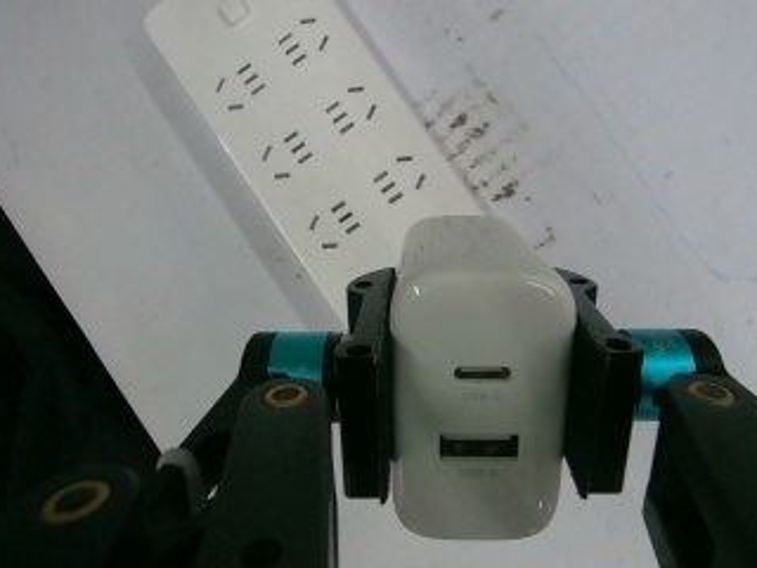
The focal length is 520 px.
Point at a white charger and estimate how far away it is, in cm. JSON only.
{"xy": [481, 311], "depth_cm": 8.4}
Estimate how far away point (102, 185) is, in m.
0.289
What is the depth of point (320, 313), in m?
0.281
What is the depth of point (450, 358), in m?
0.086
